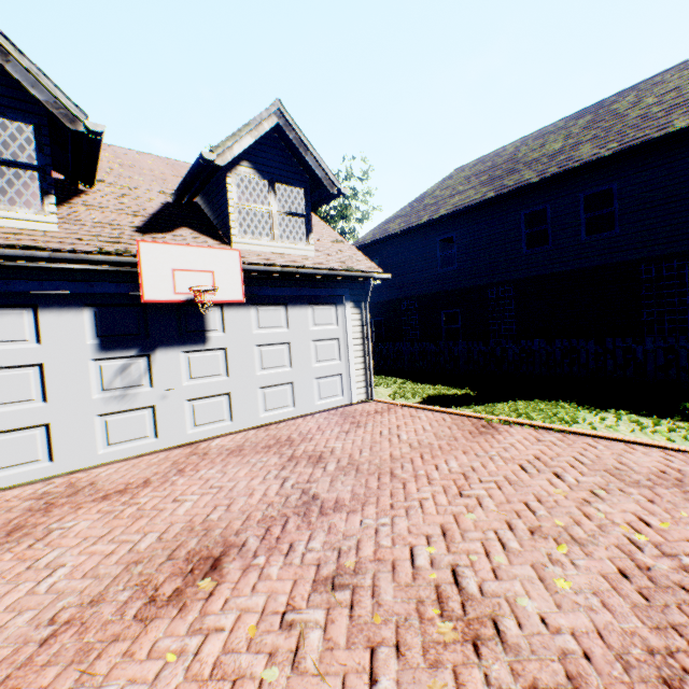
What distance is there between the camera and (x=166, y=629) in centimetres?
250

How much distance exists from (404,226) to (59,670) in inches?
737

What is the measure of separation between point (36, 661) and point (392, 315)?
712 inches

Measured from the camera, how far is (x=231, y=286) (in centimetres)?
667

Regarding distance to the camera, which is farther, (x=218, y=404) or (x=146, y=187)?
(x=146, y=187)

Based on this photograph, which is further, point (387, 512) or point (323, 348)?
point (323, 348)

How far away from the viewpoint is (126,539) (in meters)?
3.65

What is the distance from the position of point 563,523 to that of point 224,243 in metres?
7.39

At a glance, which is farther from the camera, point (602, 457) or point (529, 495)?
point (602, 457)

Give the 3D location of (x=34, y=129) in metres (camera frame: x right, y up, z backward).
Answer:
(-4.88, 3.39, -5.43)

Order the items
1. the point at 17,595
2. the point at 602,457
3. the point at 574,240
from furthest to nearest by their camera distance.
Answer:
the point at 574,240, the point at 602,457, the point at 17,595

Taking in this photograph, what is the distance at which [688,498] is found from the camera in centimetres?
378

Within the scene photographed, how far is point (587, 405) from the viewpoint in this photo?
7.38 meters

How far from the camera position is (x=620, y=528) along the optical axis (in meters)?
3.35

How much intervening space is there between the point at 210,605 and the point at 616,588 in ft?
10.3

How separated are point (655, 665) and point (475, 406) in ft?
20.7

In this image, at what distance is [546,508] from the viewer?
3760 mm

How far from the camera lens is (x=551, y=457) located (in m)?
5.11

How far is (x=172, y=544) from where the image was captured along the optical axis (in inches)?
139

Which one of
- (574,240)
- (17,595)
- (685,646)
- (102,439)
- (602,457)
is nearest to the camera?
(685,646)

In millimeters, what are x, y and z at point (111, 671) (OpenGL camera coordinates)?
(-1495, -2095, -2209)

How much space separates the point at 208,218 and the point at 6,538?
6879 millimetres

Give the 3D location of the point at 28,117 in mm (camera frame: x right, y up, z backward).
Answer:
(-4941, 3543, -5387)
